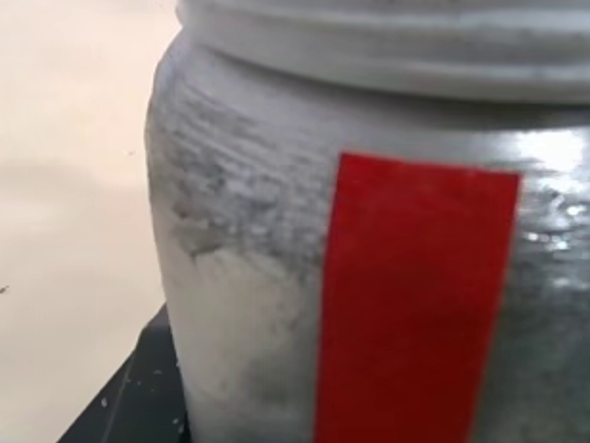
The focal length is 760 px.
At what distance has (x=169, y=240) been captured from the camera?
59 millimetres

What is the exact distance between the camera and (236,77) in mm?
57

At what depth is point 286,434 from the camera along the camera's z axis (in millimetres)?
55

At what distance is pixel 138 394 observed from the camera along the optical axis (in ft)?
0.226

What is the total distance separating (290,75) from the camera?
0.183 feet

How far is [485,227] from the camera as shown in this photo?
0.053m
